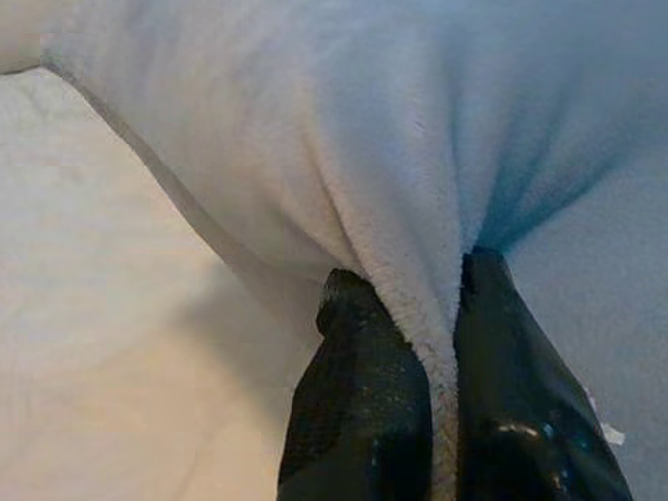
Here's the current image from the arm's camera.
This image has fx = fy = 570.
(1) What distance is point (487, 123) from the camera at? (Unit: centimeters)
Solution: 9.2
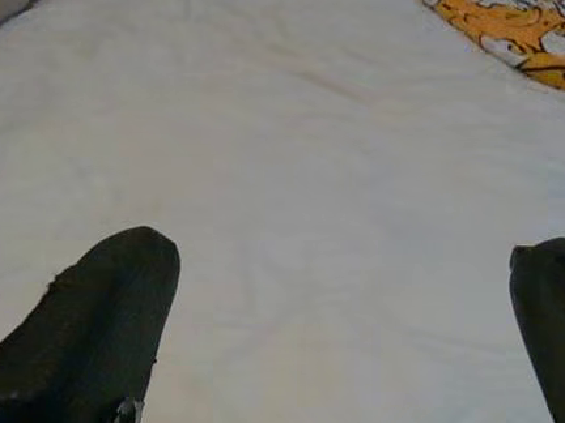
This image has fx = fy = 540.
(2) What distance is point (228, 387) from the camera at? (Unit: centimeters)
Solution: 28.4
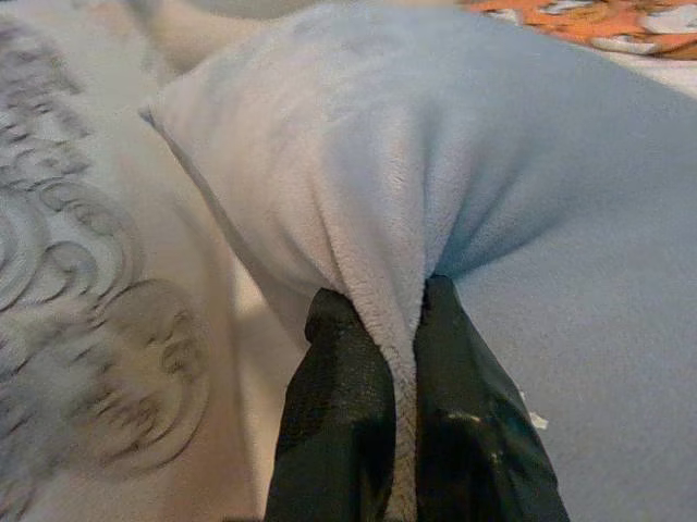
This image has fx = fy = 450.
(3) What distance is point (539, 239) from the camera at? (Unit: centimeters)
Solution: 11.6
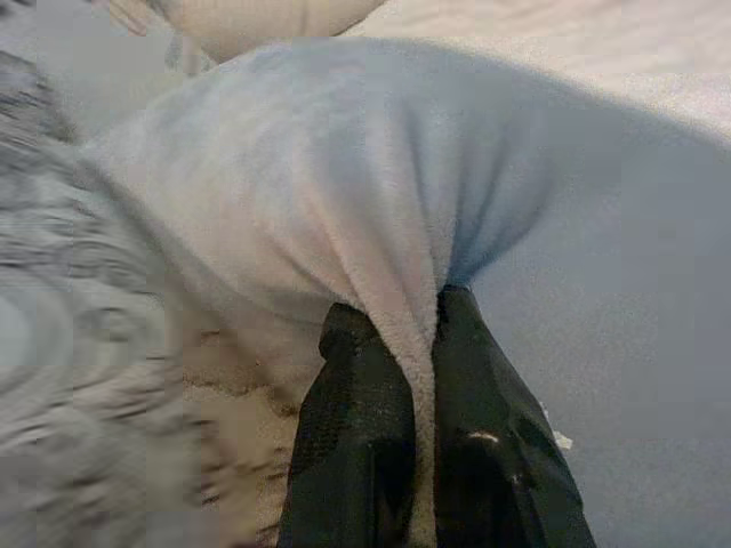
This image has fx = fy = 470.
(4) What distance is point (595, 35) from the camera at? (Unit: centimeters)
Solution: 50.5
